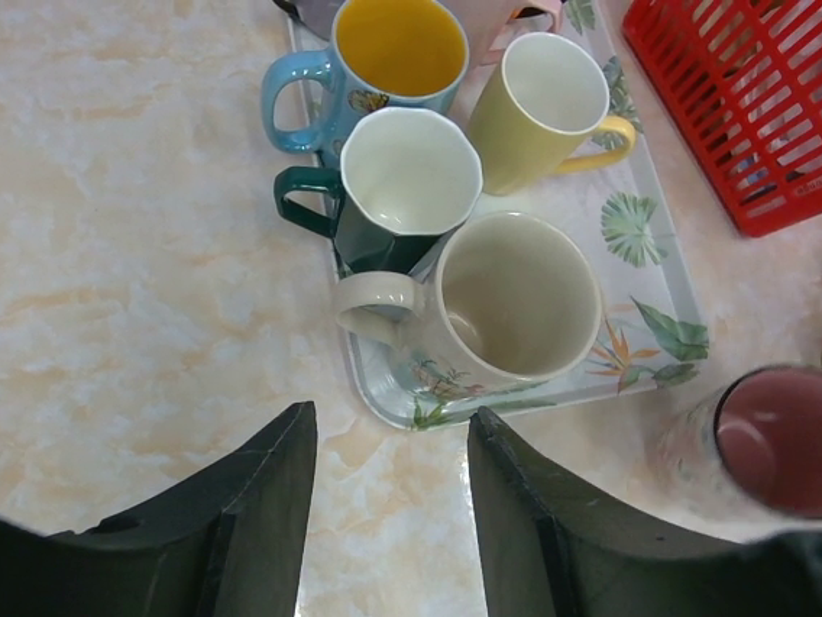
Q1. Starting a slow downward pan at the top of the picture, which would a viewer see before the other: the blue mug seen at <395, 51> or the beige mug seen at <504, 312>?
A1. the blue mug

Q2. Is the statement 'the yellow mug seen at <543, 102> is to the right of the gripper, as the camera sees it' false or true?
A2. true

